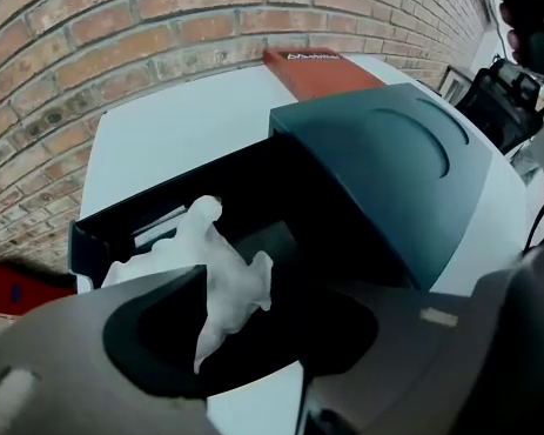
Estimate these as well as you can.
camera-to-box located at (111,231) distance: 0.109 metres
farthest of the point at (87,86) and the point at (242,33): The point at (242,33)
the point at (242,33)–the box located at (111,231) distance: 0.404 metres
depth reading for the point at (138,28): 0.130 metres
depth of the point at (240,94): 0.252 metres
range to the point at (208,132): 0.207 metres
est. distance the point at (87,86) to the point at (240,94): 0.293 metres
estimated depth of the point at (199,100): 0.237 metres
